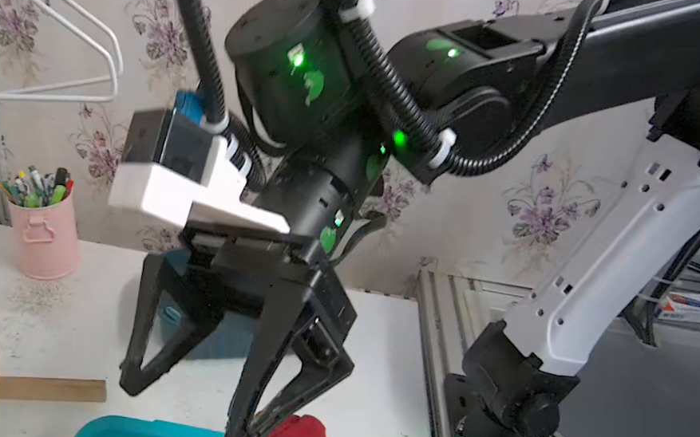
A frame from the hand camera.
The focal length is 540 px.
Prompt: What's the range from the camera to pixel x=650, y=362?
Options: 0.192 metres | 0.398 metres | 0.093 metres | 0.825 metres
Response: 0.825 metres

Prompt: Which object lies further away from the lens, pixel x=561, y=60 or pixel x=197, y=216?
Options: pixel x=561, y=60 | pixel x=197, y=216
Response: pixel x=561, y=60

Prompt: Estimate, in the real 3D scene, the distance from pixel x=197, y=216 to pixel x=259, y=44.
Options: 0.176 metres | 0.091 metres | 0.024 metres | 0.047 metres
Response: 0.091 metres

Prompt: Which of pixel x=375, y=115 and pixel x=30, y=243 is at the front, depth-wise?
Options: pixel x=375, y=115 | pixel x=30, y=243
Response: pixel x=375, y=115

Prompt: Find the distance between pixel x=650, y=362 and pixel x=561, y=60.
Options: 0.614 metres | 1.154 metres
Response: 0.614 metres

Prompt: From where this photo was taken, how far away is pixel x=33, y=230?
Options: 0.666 metres | 1.449 metres
Response: 0.666 metres

Prompt: what is distance of pixel x=259, y=44 to the camera
Options: 0.606 metres | 0.288 metres | 1.275 metres | 0.137 metres
Response: 0.288 metres

Prompt: how far apart pixel x=33, y=230 and pixel x=30, y=243
In metres, please.
Response: 0.023 metres

